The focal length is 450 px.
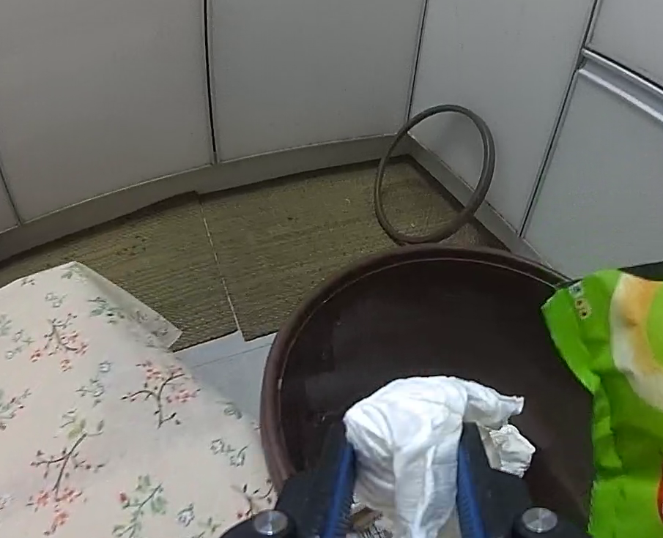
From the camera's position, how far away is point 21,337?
30.0 cm

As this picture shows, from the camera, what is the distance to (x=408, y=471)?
3.94 inches

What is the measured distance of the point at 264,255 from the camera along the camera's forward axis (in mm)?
762

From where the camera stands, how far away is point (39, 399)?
259 mm

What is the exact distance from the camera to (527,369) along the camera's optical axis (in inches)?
14.00

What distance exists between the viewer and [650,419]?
108 mm

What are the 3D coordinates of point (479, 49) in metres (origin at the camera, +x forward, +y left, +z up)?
(0.651, -0.226, 0.370)

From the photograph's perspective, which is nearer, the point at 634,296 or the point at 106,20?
the point at 634,296

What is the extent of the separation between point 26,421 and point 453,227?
622 mm

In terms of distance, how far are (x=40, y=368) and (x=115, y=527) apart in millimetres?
141

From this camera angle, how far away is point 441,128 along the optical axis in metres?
0.812

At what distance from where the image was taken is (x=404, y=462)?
0.331 feet

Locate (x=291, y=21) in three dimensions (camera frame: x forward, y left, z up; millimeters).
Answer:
(696, 82, 429)

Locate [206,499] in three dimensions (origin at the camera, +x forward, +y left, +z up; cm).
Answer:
(21.7, 7.2, -12.2)

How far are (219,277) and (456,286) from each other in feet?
1.550

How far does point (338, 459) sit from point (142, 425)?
20.0cm

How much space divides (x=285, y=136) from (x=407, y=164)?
0.308 m

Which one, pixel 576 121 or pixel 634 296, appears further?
pixel 576 121

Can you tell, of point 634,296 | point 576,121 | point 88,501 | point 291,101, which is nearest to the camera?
point 634,296

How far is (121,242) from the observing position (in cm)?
78.3

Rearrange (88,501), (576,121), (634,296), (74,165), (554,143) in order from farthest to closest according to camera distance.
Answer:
1. (74,165)
2. (554,143)
3. (576,121)
4. (88,501)
5. (634,296)

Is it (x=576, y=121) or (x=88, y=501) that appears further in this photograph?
(x=576, y=121)

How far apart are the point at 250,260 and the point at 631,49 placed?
2.108 ft
